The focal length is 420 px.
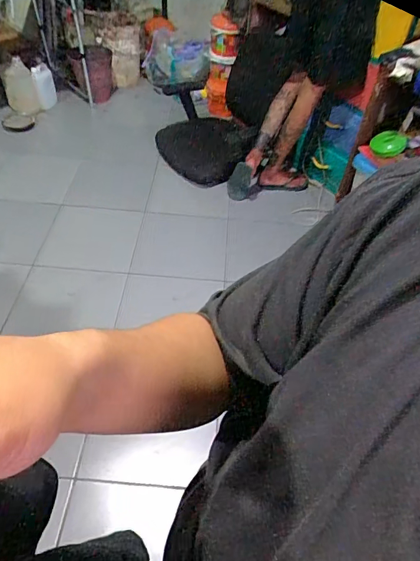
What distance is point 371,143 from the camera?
1522 millimetres

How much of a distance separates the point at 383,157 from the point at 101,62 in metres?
1.706

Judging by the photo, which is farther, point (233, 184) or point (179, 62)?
point (179, 62)

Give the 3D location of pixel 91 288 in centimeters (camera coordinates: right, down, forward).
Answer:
(-49.5, 3.4, 173.9)

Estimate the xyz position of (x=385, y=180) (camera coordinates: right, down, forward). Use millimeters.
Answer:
(106, -60, 251)

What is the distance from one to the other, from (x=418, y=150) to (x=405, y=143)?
0.052 meters

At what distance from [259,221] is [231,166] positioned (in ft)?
0.939

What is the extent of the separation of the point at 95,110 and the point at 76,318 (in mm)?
1539

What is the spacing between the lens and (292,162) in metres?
1.904

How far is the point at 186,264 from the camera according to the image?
2.028 meters

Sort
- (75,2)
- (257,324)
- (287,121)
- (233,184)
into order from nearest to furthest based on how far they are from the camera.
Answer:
1. (257,324)
2. (287,121)
3. (233,184)
4. (75,2)

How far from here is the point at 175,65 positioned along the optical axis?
2644 mm

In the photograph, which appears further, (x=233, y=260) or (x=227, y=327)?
(x=233, y=260)

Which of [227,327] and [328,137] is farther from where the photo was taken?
[328,137]

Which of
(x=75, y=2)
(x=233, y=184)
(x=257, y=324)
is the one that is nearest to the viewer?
(x=257, y=324)

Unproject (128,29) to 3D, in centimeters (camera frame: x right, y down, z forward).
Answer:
(-49.9, -152.5, 253.1)

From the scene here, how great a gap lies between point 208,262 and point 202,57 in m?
1.182

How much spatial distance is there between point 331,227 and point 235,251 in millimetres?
1680

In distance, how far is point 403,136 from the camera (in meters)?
1.479

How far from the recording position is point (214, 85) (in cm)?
246.2

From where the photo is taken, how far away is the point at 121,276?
1737 mm

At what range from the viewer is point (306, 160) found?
1.888 m

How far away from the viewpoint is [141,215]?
1.931m
